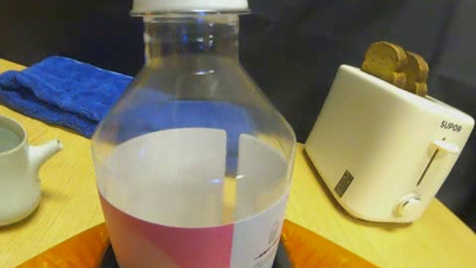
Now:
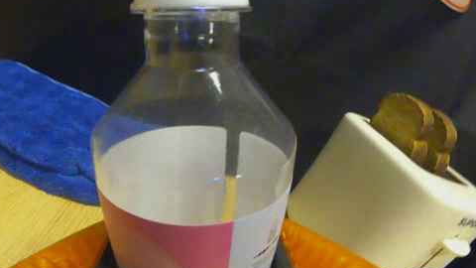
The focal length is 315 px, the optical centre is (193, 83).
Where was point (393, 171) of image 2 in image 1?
[383, 96]
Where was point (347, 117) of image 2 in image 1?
[342, 68]
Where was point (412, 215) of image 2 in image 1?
[404, 126]
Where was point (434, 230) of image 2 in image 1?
[424, 134]
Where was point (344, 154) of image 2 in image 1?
[343, 95]
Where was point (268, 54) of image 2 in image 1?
[271, 27]
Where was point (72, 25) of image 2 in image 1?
[113, 19]
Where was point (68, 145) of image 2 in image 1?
hidden
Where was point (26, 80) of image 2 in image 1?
[77, 70]
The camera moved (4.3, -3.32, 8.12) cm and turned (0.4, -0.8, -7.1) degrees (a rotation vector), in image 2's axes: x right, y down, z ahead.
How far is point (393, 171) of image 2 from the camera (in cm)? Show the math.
Same point in image 1: (383, 96)
Lens distortion: too large to triangulate
Estimated depth ~ 17.7 cm
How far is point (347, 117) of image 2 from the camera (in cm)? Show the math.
Same point in image 1: (342, 68)
Lens distortion: too large to triangulate
Estimated depth ~ 27.9 cm
